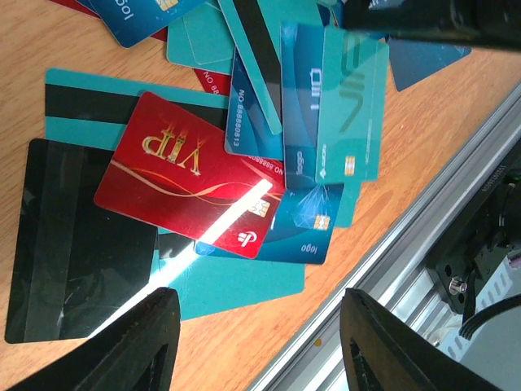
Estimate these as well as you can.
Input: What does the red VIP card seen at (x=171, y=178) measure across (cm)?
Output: About 5 centimeters.
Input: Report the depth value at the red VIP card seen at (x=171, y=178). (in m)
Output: About 0.15 meters.
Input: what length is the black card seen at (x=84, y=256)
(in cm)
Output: About 8 centimeters.
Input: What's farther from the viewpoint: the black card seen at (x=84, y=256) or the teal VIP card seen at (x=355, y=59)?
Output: The teal VIP card.
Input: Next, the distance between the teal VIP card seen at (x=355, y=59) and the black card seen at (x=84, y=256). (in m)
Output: About 0.17 meters.
